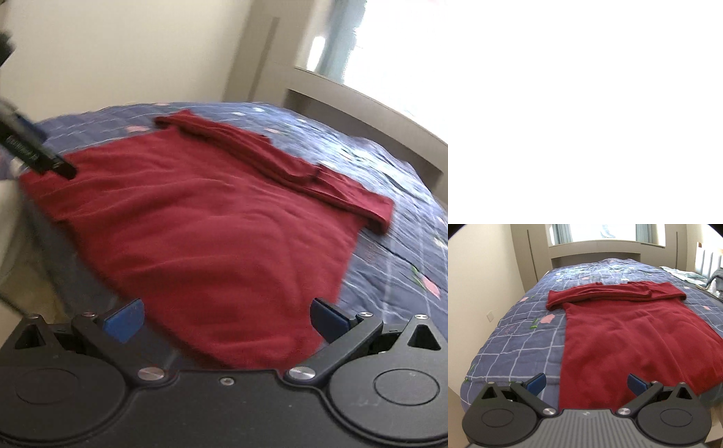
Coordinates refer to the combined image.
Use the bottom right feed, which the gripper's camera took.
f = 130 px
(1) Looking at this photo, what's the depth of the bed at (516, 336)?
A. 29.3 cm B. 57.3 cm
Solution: A
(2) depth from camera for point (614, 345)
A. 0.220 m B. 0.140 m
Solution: A
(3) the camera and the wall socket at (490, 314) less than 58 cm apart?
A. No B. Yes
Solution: A
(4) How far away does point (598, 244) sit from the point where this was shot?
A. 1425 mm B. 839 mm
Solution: A
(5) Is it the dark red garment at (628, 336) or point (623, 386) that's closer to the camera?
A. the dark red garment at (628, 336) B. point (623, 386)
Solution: B
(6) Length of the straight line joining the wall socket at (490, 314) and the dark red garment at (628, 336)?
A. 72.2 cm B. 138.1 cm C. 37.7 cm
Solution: B
